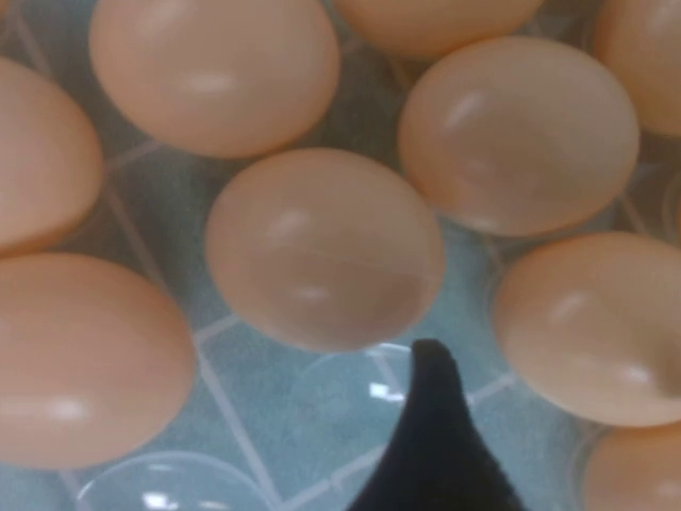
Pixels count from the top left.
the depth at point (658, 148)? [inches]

7.0

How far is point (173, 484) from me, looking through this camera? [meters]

0.161

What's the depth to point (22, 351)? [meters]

0.121

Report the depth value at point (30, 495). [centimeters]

15.7

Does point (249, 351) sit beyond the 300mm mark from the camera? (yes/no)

No.

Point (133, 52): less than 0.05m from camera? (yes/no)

No.

